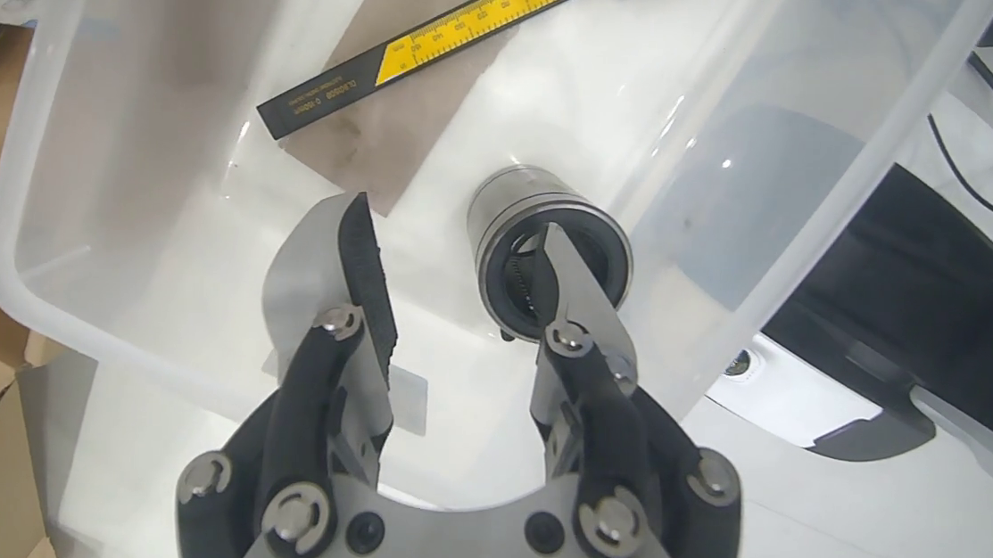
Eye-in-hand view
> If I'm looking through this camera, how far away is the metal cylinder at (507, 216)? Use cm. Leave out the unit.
13.6
